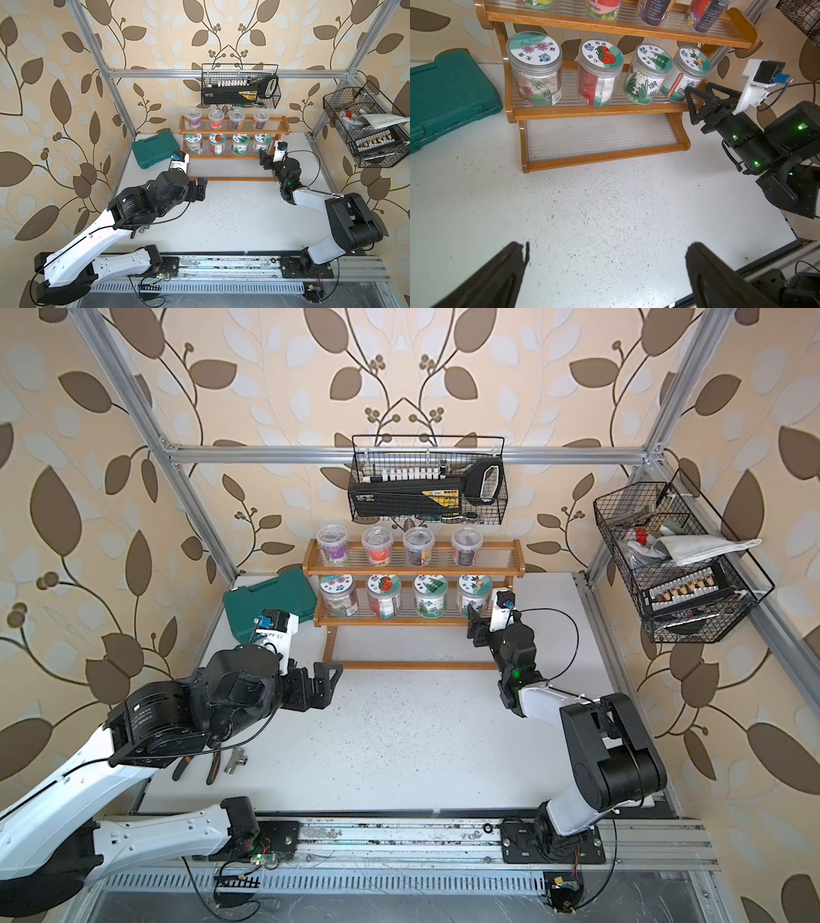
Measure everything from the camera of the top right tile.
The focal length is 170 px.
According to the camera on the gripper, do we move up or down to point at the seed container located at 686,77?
up
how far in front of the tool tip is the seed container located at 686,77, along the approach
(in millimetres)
345 mm
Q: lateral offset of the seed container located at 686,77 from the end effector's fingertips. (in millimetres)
175 mm right
